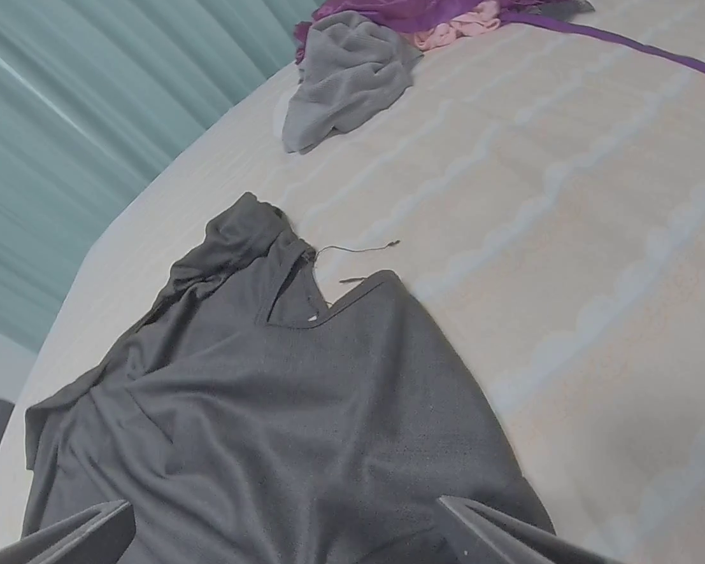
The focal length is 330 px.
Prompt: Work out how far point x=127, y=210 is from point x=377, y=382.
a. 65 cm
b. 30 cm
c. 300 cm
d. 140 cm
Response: d.

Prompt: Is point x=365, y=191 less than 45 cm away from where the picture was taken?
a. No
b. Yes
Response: b.

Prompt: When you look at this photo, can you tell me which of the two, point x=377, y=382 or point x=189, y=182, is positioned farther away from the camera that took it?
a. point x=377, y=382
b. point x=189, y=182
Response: b.

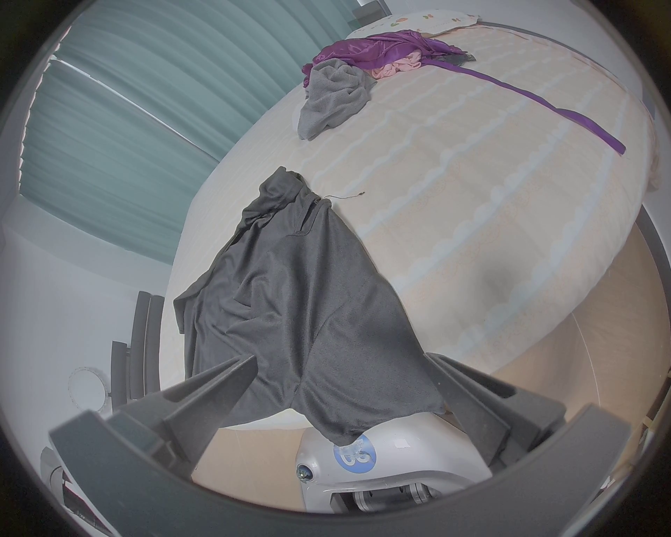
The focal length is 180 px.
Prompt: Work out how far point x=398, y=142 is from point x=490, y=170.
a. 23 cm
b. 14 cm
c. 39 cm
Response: b.

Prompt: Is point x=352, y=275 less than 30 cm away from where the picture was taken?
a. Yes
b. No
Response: a.

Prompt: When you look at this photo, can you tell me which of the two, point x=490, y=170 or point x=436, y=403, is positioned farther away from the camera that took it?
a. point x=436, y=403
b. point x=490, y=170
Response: b.

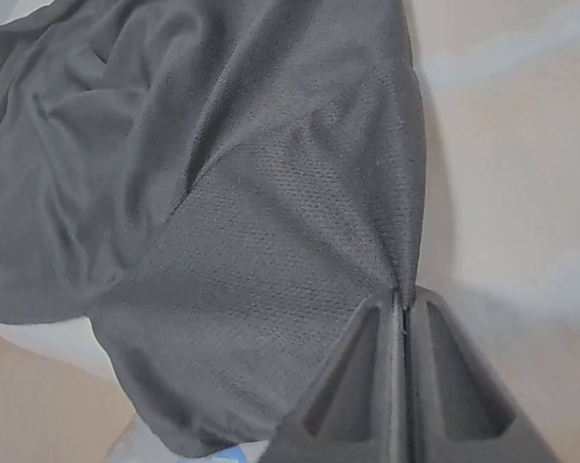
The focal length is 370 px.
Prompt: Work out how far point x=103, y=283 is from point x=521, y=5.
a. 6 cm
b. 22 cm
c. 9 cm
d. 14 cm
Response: b.

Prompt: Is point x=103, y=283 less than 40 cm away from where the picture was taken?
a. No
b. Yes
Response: b.

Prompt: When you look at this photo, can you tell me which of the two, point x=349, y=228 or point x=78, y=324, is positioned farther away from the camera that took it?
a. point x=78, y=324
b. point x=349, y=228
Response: a.

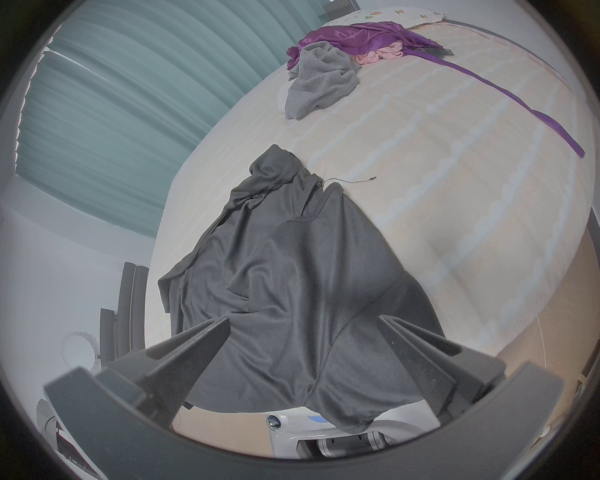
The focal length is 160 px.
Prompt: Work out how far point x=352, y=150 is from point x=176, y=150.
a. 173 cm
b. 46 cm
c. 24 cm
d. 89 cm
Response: a.

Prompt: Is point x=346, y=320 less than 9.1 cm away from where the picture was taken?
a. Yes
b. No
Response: b.

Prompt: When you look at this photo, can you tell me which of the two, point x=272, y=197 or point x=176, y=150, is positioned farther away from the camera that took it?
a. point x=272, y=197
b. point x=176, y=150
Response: b.

